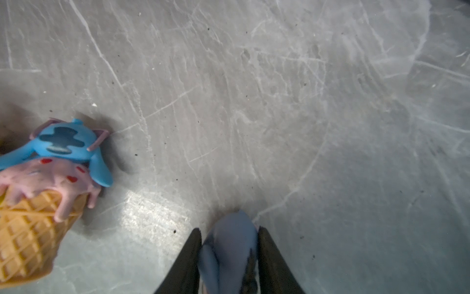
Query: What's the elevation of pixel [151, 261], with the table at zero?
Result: 0mm.
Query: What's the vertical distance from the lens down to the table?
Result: 113mm.
